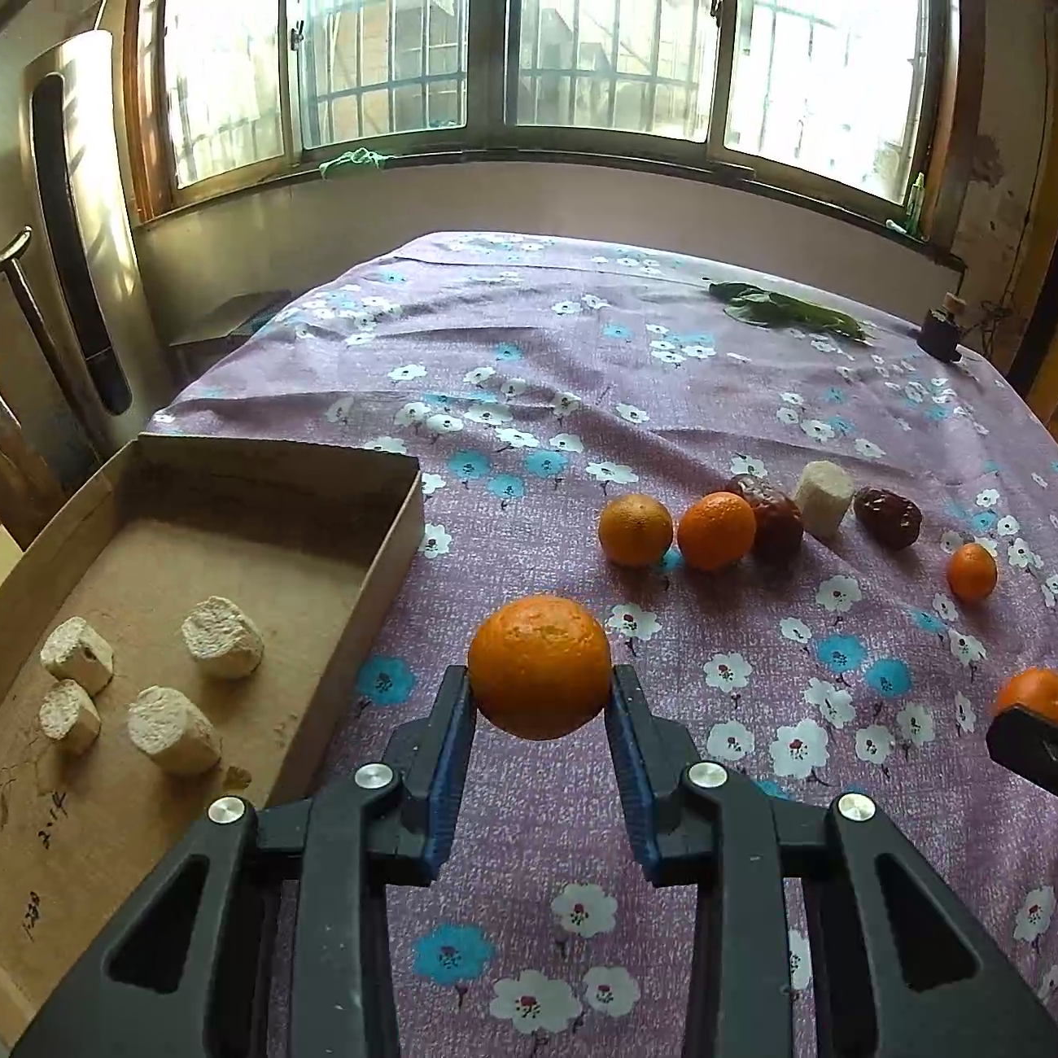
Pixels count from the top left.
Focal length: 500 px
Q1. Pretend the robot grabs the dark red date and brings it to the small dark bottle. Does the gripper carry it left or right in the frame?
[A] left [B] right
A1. B

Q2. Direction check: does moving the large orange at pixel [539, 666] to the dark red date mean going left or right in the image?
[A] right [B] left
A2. A

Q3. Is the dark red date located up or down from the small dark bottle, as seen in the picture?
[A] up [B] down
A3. B

